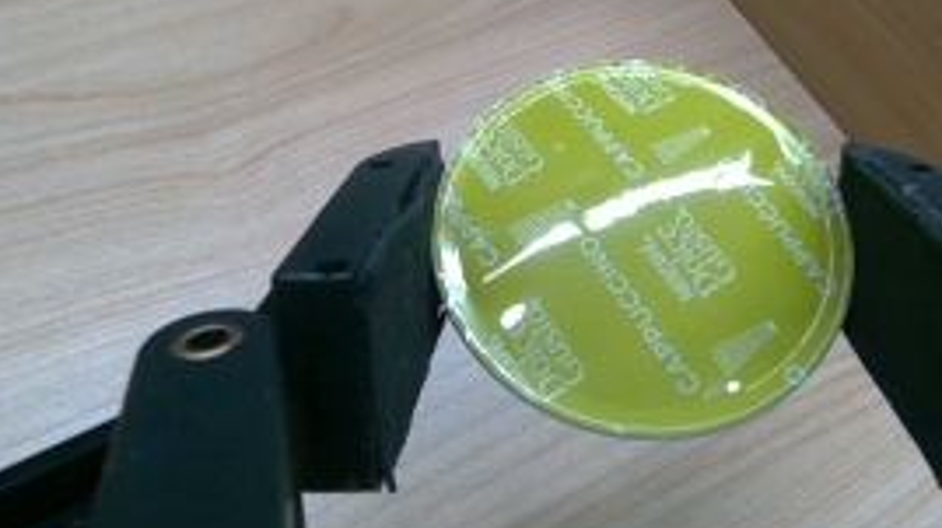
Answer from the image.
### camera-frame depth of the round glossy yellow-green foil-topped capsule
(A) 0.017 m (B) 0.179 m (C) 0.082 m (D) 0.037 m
(C) 0.082 m

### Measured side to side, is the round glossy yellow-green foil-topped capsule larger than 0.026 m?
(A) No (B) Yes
(B) Yes

